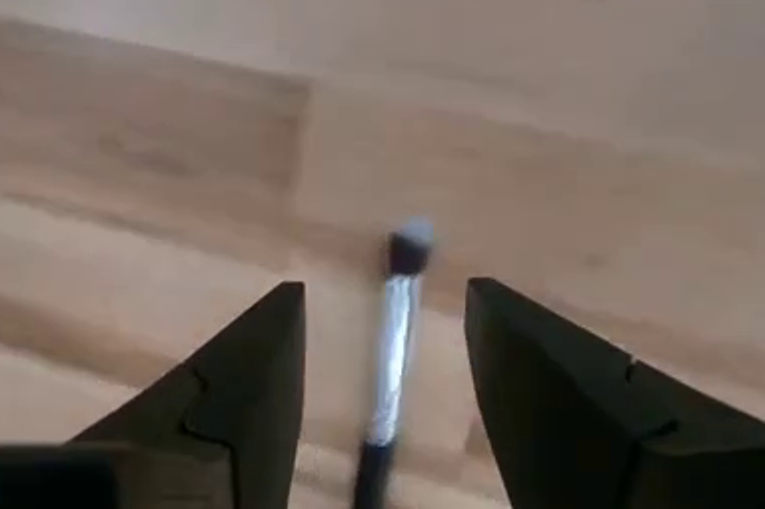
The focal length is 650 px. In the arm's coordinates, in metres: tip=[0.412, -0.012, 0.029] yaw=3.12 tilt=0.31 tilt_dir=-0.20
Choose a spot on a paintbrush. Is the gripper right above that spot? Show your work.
Paintbrush: pixel (386, 334)
Spot straight below the gripper: (432, 232)
Error right in the image ≈ -0.009 m
Error up in the image ≈ -0.026 m
Image right, in the arm's axes = (cos(yaw), sin(yaw)) = (cos(3.12), sin(3.12)) = (-1.000, 0.022)
Image up, in the arm's axes = (-sin(yaw), cos(yaw)) = (-0.022, -1.000)
Move = error right * image right + error up * image up = -0.009 * (-1.000, 0.022) + (-0.026) * (-0.022, -1.000) = (0.010, 0.026) m
Goal = tip + move = (0.412, -0.012) + (0.010, 0.026) = (0.422, 0.014) m
Distance to move = sqrt(0.010^2 + 0.026^2) = 0.028 m
Lined up (within 0.02 m)? 0.028 >= 0.02, so no
